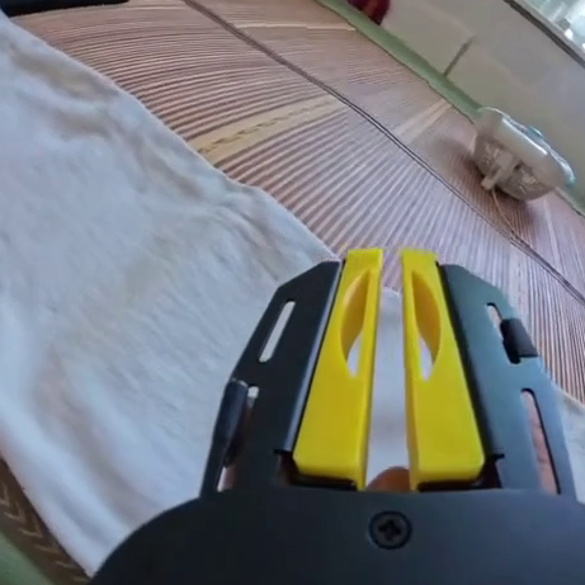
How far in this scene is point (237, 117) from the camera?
0.608 m

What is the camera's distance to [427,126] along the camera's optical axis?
3.423 ft

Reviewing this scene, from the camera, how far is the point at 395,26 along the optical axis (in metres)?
1.765

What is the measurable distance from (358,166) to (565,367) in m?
0.586

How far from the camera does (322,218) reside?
54.2 cm

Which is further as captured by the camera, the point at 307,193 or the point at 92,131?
the point at 307,193

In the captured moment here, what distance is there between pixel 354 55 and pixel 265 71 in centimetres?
63.4

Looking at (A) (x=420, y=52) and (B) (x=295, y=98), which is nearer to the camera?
(B) (x=295, y=98)

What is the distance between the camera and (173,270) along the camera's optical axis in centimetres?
34.2

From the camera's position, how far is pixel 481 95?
5.653 ft

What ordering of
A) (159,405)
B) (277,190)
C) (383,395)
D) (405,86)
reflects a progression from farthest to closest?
1. (405,86)
2. (277,190)
3. (383,395)
4. (159,405)

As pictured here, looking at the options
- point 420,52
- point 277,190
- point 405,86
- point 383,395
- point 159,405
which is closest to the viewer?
point 159,405

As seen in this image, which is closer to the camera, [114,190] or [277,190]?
[114,190]

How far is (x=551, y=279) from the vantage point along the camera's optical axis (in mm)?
754

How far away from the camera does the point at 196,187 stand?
42.4 centimetres

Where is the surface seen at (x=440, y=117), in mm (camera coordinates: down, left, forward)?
(-684, -551, 1195)

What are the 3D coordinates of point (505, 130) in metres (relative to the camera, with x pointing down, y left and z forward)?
(-0.490, -0.621, 0.865)

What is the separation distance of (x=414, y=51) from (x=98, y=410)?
7.702ft

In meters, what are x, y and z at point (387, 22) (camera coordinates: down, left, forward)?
(-1.678, -0.495, 1.774)

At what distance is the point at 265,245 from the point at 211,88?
42.0 cm

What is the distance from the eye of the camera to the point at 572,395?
51.6 centimetres

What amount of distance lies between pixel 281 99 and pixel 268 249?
1.535ft

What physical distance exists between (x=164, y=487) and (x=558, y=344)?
0.726 metres
